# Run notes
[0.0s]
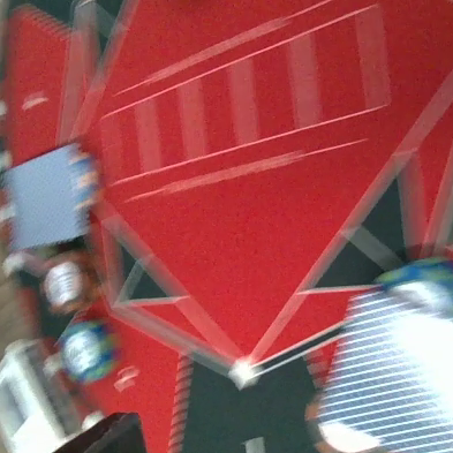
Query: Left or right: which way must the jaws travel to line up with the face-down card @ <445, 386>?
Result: Right
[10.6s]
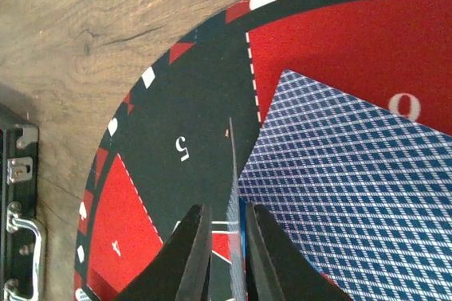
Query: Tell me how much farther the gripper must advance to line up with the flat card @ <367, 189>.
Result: About 1.1 centimetres
